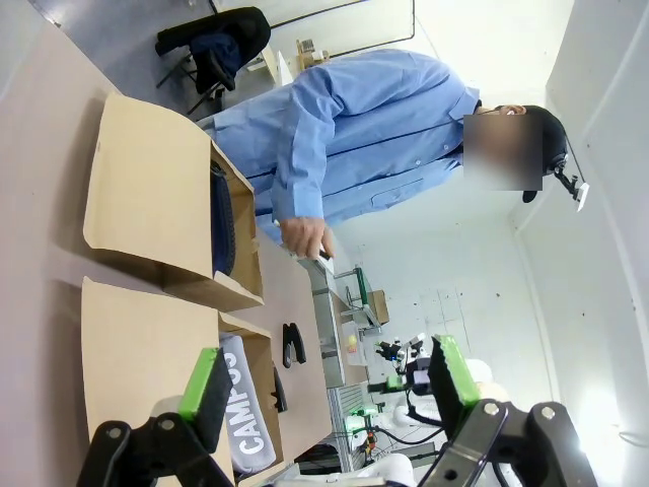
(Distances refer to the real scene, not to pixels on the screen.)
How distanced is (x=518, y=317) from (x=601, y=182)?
5.930 feet

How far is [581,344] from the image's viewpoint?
9.034ft

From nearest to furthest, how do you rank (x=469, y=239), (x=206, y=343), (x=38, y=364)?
1. (x=38, y=364)
2. (x=206, y=343)
3. (x=469, y=239)

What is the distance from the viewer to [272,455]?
481 mm

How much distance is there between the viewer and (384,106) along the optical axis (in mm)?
745

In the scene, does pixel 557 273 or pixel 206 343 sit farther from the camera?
pixel 557 273

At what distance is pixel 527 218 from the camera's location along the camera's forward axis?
3811 mm

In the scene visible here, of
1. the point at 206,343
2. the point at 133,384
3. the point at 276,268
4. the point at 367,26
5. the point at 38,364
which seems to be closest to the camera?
the point at 38,364

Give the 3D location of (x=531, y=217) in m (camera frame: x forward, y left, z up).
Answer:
(3.696, -2.345, 0.352)

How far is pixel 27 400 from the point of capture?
22.9 cm

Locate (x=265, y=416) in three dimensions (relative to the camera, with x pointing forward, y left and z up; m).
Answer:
(0.571, 0.099, -0.282)

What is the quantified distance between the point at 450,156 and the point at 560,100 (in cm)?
284.3

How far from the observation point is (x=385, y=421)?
2.142 metres

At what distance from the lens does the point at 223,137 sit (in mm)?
787

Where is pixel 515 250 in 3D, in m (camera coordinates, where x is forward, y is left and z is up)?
(3.920, -2.243, -0.014)

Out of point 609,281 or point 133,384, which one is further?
point 609,281

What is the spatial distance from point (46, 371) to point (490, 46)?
3.469 meters

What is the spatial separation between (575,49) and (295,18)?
96.64 inches

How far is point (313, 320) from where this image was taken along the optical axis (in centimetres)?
126.3

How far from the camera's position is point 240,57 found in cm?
202.7

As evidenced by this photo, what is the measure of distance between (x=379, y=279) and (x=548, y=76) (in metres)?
2.826

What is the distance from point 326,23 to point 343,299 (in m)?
2.418

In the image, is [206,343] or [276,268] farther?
[276,268]
